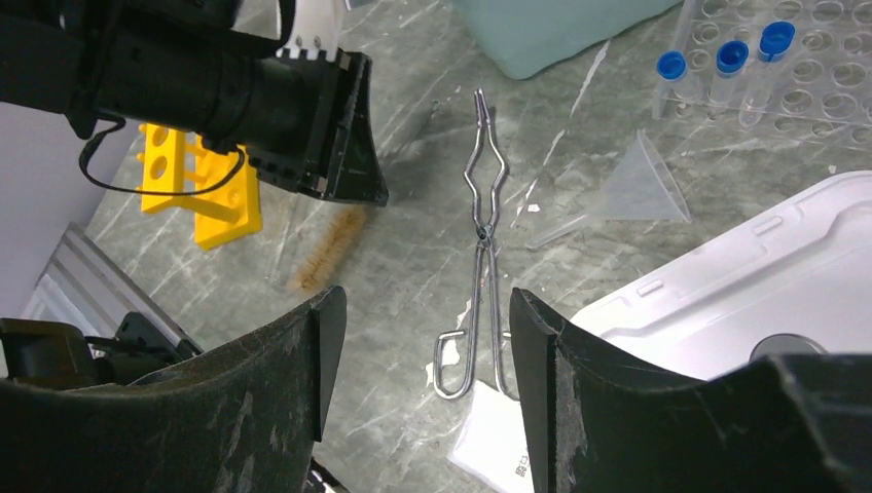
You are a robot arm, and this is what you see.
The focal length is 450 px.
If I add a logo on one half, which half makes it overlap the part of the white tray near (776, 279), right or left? Right.
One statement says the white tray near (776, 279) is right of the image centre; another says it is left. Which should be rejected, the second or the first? The second.
